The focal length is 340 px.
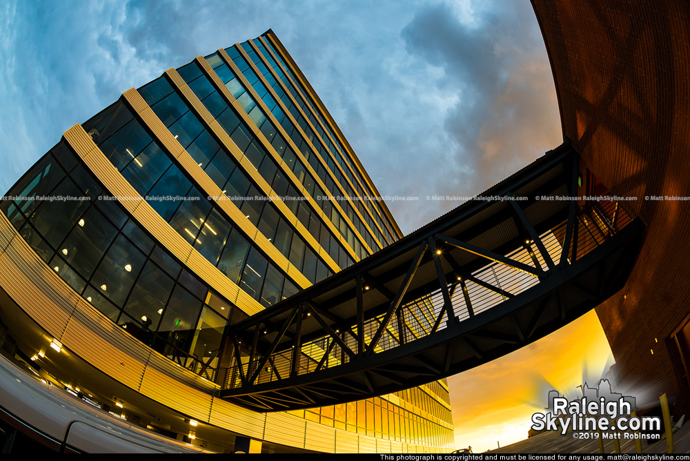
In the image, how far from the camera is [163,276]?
14727 mm

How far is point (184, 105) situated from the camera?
19516 millimetres

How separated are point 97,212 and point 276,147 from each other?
1487 cm

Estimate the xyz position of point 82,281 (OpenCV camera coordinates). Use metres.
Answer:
(-9.16, 1.77, 12.02)

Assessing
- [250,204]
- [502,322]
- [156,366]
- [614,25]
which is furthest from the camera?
[250,204]

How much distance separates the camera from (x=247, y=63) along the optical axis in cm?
2867

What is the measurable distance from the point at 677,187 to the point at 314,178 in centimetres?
2574

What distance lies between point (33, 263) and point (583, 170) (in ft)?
60.6

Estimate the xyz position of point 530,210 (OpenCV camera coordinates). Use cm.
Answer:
(716, -79, 1330)

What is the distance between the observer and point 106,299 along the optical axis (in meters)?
12.5

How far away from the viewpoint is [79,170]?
1338 cm

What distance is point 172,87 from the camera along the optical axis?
19.5 meters

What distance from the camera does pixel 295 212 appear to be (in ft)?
82.1

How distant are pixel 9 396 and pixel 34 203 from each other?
745 centimetres

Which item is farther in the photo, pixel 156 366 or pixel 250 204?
pixel 250 204

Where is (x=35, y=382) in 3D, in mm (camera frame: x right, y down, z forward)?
(-7380, 3628, 8211)

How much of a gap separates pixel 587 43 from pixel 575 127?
2.89 m

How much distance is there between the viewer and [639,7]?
7344mm

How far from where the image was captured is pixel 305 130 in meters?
33.8

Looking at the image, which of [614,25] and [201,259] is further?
[201,259]

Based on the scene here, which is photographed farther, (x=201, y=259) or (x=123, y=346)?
(x=201, y=259)

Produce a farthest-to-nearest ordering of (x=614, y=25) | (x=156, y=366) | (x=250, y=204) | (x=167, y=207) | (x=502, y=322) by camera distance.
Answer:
(x=250, y=204) > (x=167, y=207) > (x=156, y=366) > (x=502, y=322) > (x=614, y=25)

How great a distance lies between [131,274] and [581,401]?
50.3 feet
